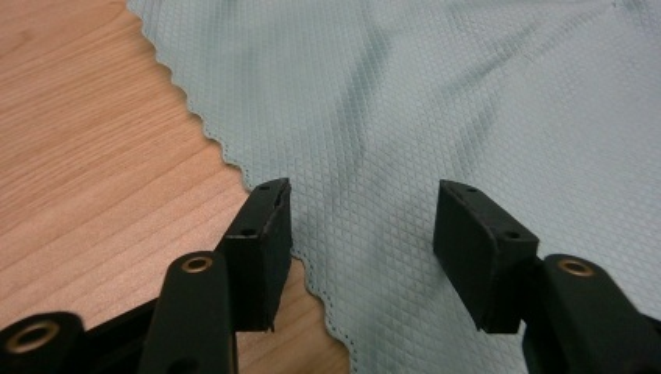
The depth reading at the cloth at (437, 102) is 5.5 inches.
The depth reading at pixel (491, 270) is 2.7 inches.
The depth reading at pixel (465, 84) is 5.6 inches.
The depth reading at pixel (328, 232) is 4.4 inches.
